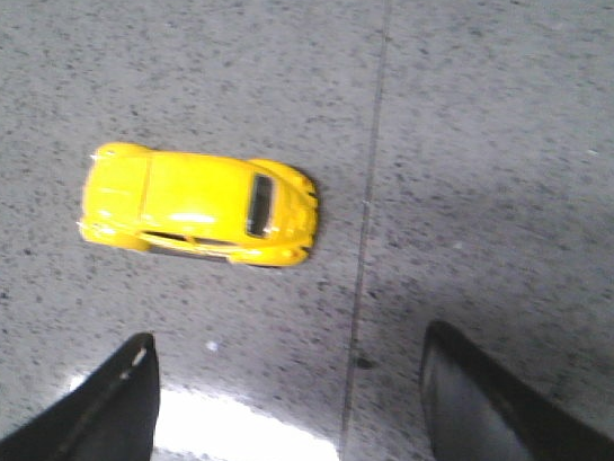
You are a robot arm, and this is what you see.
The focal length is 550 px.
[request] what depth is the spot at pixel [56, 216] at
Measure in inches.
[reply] It's about 10.5 inches away.
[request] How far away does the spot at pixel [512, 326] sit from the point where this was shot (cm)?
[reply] About 24.0 centimetres from the camera.
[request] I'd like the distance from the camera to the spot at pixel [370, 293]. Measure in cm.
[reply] It's about 24.8 centimetres away.
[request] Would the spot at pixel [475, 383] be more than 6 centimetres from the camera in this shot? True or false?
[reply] true
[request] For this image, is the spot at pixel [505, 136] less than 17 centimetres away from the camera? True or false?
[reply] false
